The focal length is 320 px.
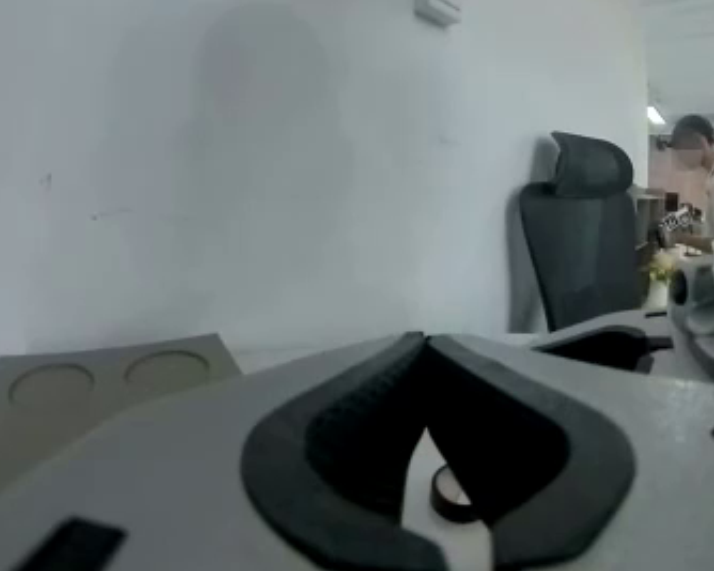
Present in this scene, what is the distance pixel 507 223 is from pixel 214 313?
2.029 ft

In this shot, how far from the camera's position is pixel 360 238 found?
501 mm

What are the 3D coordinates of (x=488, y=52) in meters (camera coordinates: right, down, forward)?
(0.259, -0.468, 0.502)

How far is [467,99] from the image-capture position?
0.52m

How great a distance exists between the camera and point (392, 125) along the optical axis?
0.46 m

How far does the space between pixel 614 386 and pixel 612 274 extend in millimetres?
1033

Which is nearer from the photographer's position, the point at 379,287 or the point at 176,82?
the point at 176,82

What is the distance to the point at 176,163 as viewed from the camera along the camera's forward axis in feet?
1.10

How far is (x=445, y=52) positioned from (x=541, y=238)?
48.0 cm

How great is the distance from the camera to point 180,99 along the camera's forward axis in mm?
309

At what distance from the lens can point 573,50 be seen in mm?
652

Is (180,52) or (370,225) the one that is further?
(370,225)

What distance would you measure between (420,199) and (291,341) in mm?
307

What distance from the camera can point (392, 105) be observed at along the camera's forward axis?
44.7 centimetres

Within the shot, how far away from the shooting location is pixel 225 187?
0.38 m

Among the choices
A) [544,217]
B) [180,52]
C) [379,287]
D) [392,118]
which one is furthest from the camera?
[544,217]

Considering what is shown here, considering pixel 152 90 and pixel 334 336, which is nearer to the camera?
pixel 152 90

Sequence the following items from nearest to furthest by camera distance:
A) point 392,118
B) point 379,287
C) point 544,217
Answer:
point 392,118, point 379,287, point 544,217

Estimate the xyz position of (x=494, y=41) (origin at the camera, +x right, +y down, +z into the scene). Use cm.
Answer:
(27.8, -50.0, 50.0)

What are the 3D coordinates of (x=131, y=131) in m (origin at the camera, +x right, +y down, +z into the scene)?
(-0.251, -0.146, 0.298)

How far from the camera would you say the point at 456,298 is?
0.67 m

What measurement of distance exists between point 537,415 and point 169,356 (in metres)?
0.34
